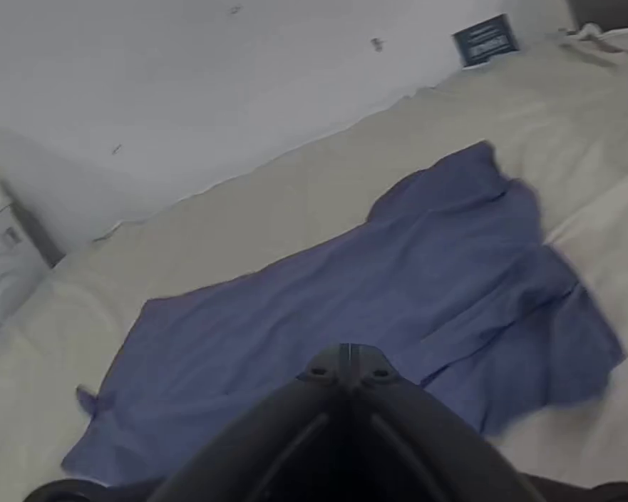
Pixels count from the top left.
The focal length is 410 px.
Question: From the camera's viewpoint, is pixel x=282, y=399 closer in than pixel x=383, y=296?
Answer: yes

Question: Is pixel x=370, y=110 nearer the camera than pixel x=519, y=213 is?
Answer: no

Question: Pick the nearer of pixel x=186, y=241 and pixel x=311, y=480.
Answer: pixel x=311, y=480

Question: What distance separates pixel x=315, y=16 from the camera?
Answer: 1.032 m

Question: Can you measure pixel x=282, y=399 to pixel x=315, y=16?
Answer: 1.176 m

